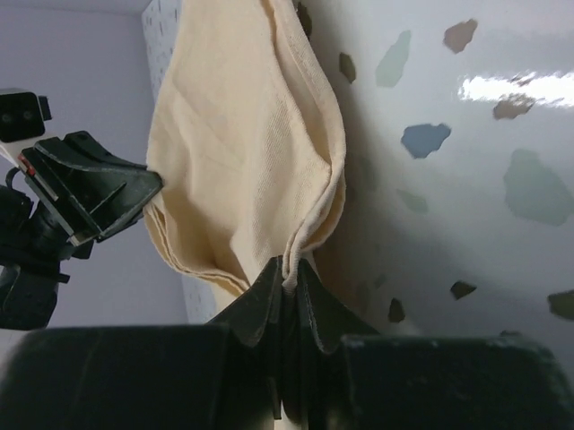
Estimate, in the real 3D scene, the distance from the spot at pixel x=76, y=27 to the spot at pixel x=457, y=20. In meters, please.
My estimate is 0.679 m.
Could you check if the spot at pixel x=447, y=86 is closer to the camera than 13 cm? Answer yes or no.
Yes
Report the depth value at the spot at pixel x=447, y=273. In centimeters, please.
Maybe 11.3 cm.
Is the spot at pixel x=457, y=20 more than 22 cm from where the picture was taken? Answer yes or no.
No
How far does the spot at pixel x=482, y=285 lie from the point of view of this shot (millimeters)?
About 103 mm.
